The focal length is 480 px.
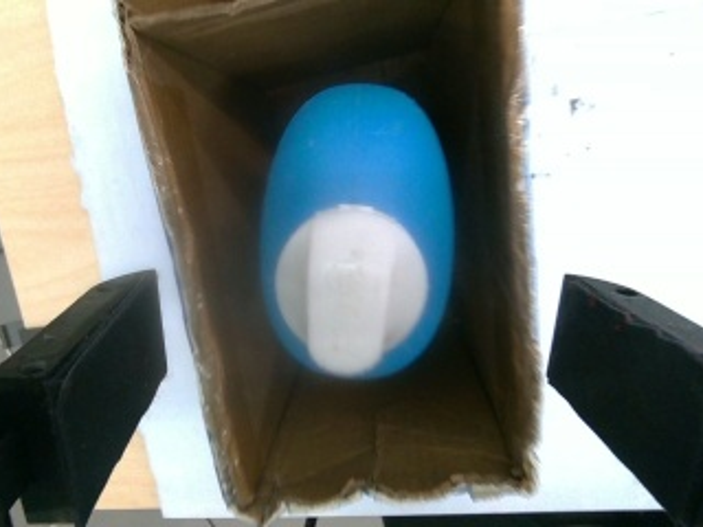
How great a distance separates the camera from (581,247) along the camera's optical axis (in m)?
0.288

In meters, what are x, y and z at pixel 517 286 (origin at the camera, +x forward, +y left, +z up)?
(0.129, -0.043, -0.006)

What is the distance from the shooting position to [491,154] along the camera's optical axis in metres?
0.137

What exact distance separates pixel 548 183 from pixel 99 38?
0.283 m

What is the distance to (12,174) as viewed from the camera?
1.045ft

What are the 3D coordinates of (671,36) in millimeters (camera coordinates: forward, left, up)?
(262, -165, 118)

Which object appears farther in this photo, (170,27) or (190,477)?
(190,477)

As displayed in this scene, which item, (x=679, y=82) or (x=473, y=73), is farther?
(x=679, y=82)

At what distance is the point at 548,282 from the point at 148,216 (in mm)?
253

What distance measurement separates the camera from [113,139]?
0.295 meters

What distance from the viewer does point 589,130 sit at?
274mm

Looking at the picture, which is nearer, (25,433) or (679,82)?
(25,433)

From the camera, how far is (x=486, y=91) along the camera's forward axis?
0.134 m

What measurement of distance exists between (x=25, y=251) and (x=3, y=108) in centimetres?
10.2

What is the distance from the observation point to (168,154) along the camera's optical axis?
132 mm

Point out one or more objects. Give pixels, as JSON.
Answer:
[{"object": "box", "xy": [488, 264]}]

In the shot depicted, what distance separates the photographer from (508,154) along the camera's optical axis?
0.123m

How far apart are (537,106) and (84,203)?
0.951 ft
